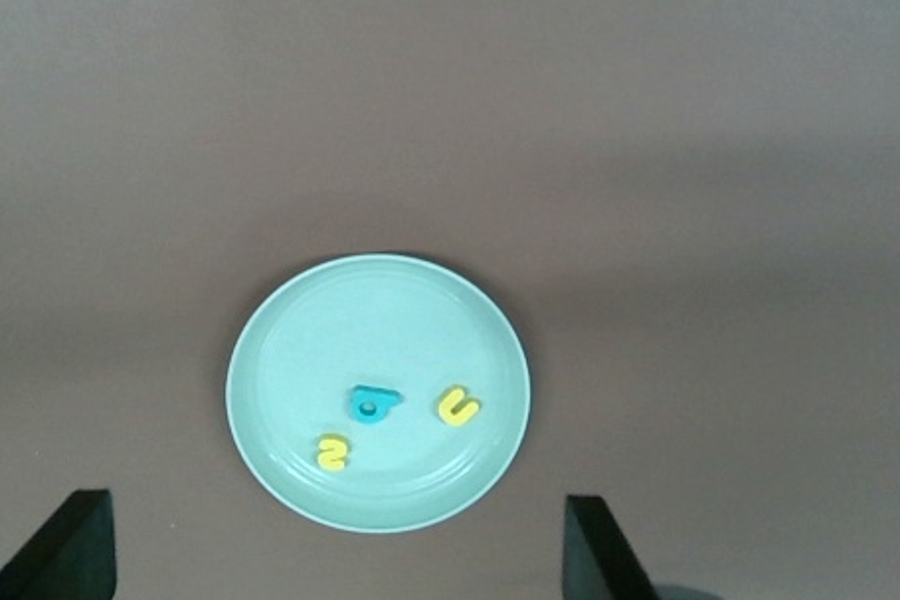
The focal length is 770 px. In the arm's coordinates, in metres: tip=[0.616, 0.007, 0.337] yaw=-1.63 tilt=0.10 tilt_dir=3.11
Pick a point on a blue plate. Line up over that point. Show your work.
Blue plate: pixel (380, 387)
Spot straight below the gripper: (372, 214)
Offset right in the image ≈ 0.004 m
Offset up in the image ≈ -0.119 m
Image right, in the arm's axes = (cos(yaw), sin(yaw)) = (cos(-1.63), sin(-1.63)) = (-0.059, -0.998)
Image up, in the arm's axes = (-sin(yaw), cos(yaw)) = (0.998, -0.059)
Move = offset right * image right + offset up * image up = 0.004 * (-0.059, -0.998) + (-0.119) * (0.998, -0.059) = (-0.119, 0.003) m
Target = tip + move = (0.616, 0.007) + (-0.119, 0.003) = (0.497, 0.010) m
Distance to move = sqrt((-0.119)^2 + 0.003^2) = 0.119 m
Already lined up (within 0.02 m)? 0.119 >= 0.02, so no
